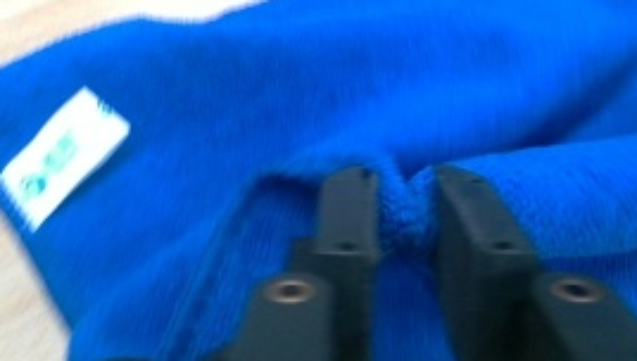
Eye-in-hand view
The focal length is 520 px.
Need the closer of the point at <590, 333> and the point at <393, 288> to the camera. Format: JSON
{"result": "point at <590, 333>"}
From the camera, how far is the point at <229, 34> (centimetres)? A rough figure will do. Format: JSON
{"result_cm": 15}
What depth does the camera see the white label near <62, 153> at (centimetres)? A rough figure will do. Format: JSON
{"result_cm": 13}
